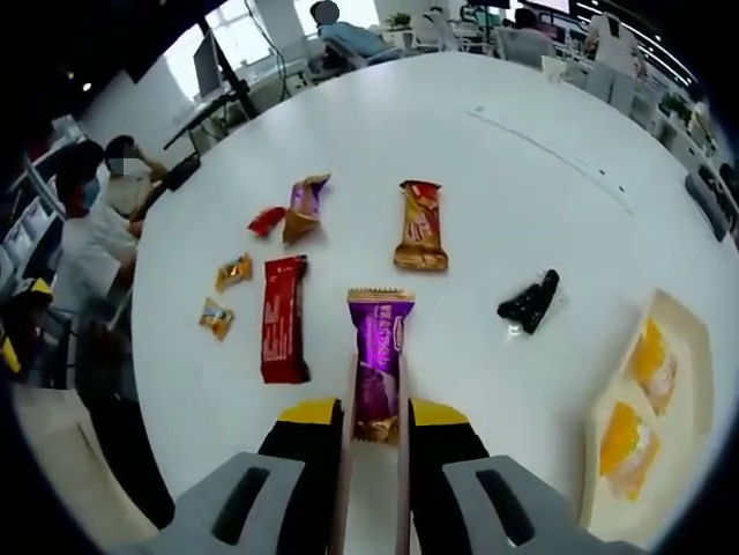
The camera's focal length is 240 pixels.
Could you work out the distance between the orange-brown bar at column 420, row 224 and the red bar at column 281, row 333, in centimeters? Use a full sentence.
The direct distance between the orange-brown bar at column 420, row 224 and the red bar at column 281, row 333 works out to 12.2 cm.
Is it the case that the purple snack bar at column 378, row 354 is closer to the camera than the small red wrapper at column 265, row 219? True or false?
True
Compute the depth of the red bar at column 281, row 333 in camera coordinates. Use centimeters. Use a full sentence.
From where the picture was taken, the red bar at column 281, row 333 is about 15.2 cm away.
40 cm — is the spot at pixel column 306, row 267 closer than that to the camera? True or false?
True
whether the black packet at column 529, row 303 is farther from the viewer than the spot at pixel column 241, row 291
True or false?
False
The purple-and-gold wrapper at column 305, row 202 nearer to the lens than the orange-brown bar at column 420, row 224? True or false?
False
